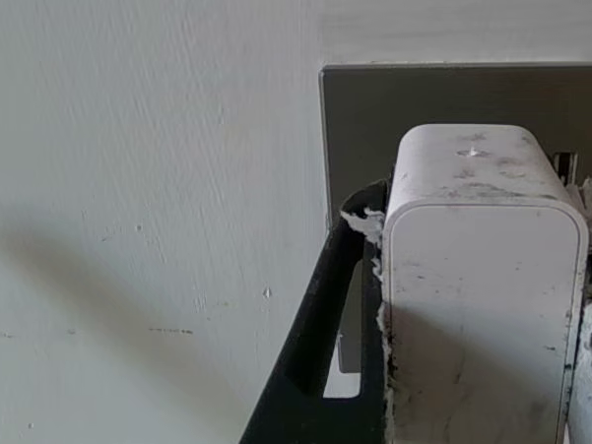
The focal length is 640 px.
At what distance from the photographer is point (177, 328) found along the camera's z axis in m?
0.220

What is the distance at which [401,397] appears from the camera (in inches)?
4.24

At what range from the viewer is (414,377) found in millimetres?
106

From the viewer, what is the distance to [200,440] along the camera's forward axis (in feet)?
0.779

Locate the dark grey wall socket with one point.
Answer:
[499, 104]

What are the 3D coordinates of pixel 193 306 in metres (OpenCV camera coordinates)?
(-0.032, 0.027, 0.216)

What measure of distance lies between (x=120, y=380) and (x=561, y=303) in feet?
0.572

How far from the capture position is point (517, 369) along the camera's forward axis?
4.03 inches

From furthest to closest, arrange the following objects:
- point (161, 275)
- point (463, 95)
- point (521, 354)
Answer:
point (161, 275) > point (463, 95) > point (521, 354)

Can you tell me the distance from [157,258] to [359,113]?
0.081 meters

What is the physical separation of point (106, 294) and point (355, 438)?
0.509ft

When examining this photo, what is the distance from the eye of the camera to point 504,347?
10.1 cm

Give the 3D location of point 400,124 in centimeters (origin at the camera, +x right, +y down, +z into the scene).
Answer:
(2.8, -2.6, 17.2)

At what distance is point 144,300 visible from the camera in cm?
21.9

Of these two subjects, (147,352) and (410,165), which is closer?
(410,165)

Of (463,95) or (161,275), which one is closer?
(463,95)

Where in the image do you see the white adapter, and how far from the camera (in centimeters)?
[482,314], 10.0 centimeters

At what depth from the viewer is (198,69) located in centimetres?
18.6
